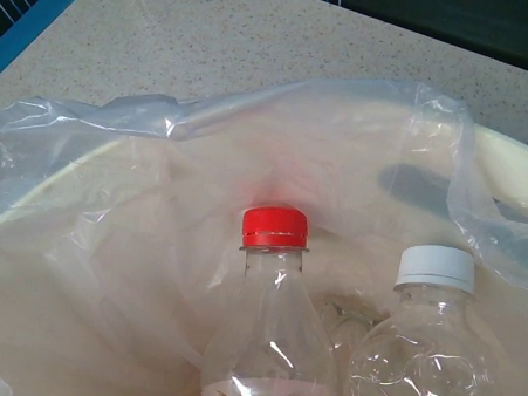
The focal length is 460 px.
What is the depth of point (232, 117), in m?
0.159
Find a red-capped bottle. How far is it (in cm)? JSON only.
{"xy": [271, 355], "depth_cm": 19.5}
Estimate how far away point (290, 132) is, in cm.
16.3
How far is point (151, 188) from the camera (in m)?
0.180
